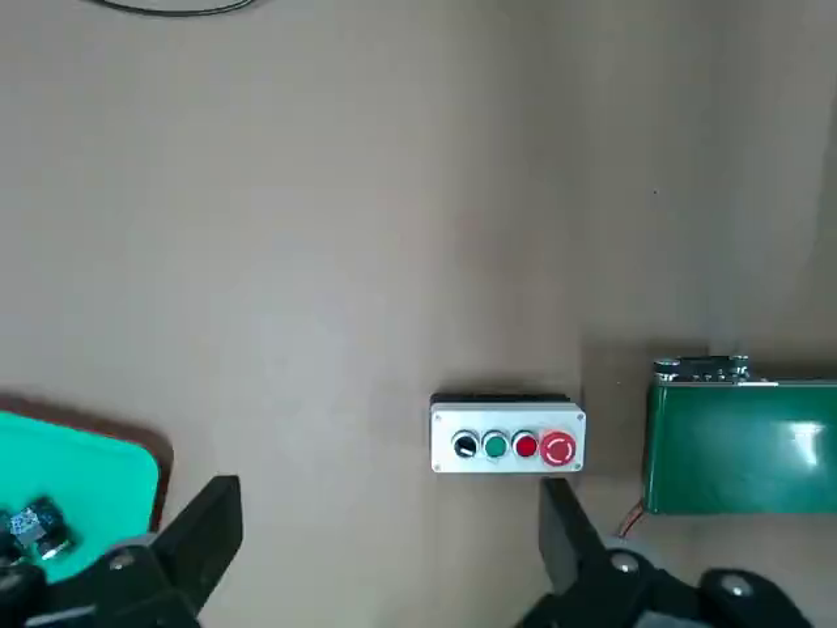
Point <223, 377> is 0.0 centimeters above the table.
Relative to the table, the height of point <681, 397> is 6.2 centimeters.
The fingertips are 45.4 centimeters off the table.
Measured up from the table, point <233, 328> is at 0.0 centimeters.
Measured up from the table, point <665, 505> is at 6.2 centimeters.
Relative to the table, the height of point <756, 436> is 6.3 centimeters.
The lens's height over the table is 60.1 centimeters.
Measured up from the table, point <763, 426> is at 6.3 centimeters.
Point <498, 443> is 7.6 centimeters above the table.
